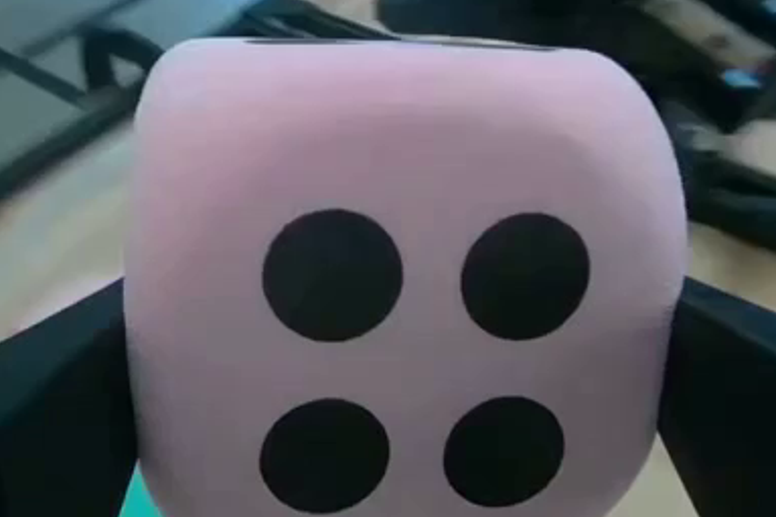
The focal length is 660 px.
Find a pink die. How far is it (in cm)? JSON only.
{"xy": [406, 252], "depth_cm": 8.1}
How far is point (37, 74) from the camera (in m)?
2.091
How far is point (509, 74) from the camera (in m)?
0.081
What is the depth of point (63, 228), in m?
0.470
